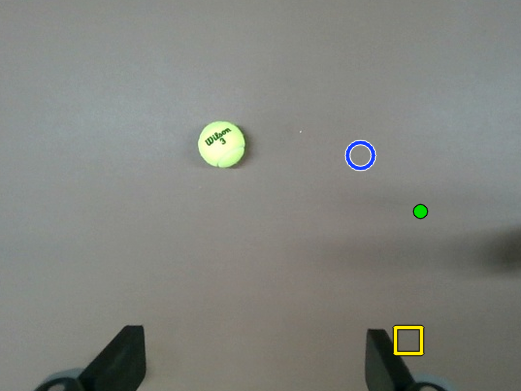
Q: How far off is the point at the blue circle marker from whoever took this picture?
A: Approximately 59.8 cm
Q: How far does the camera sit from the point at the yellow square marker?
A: Approximately 62.8 cm
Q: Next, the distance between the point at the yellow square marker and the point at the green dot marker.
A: Approximately 22.6 cm
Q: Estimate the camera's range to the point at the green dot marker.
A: Approximately 60.3 cm
